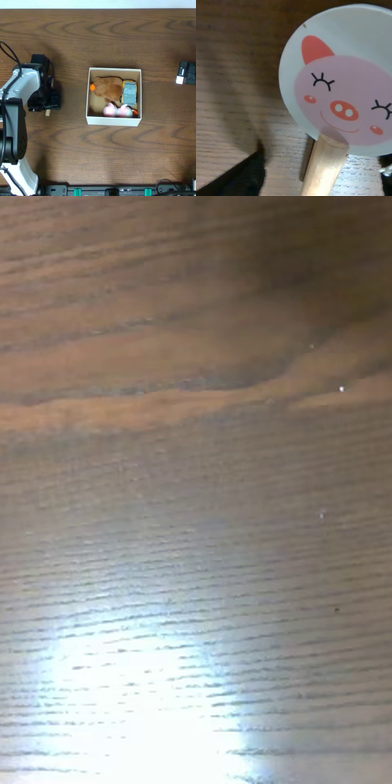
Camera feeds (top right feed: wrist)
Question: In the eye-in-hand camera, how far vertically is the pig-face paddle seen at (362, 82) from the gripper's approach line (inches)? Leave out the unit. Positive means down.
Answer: -2.1

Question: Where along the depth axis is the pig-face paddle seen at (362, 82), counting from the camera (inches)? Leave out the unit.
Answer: 2.0

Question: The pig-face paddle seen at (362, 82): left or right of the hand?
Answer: right

